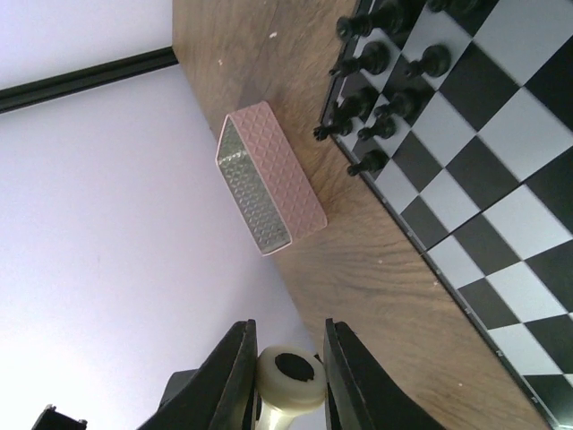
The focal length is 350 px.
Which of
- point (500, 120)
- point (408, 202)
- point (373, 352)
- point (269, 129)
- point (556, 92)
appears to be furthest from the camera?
point (373, 352)

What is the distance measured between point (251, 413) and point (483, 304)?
193 millimetres

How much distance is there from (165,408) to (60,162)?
0.760m

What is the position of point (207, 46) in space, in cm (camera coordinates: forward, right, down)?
(52.2, -11.7, -25.4)

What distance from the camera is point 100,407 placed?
633mm

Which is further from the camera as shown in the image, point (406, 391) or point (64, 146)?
point (64, 146)

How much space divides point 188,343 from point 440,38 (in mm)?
681

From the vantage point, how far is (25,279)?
630 millimetres

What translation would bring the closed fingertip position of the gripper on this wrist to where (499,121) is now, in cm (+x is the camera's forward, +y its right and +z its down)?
(6.8, 10.0, -7.9)

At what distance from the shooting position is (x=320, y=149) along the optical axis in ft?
1.171

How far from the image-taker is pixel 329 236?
0.426 m

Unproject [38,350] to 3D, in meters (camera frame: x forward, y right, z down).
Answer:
(0.619, -0.442, 0.243)

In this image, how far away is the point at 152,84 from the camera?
0.749 meters

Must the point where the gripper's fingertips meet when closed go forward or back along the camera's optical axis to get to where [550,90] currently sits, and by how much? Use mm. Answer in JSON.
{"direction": "forward", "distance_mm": 45}

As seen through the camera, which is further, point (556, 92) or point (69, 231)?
point (69, 231)

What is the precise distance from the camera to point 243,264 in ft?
2.450

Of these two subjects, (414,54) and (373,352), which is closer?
(414,54)

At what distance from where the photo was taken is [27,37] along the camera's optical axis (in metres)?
0.558

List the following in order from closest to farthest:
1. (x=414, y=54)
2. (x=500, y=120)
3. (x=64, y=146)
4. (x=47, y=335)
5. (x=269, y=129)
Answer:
(x=500, y=120) < (x=414, y=54) < (x=269, y=129) < (x=47, y=335) < (x=64, y=146)

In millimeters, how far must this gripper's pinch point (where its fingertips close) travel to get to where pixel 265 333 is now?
682

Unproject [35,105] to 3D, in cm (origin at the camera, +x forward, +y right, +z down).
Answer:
(67.6, -48.8, -21.4)

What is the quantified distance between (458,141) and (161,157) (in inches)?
25.74

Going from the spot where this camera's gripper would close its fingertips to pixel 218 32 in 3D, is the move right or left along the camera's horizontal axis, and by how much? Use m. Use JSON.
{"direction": "left", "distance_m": 0.089}

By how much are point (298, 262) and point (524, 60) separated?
45.5 cm

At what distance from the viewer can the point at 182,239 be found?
72.0 cm

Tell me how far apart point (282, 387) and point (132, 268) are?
0.674 m

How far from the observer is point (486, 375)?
27.6 cm
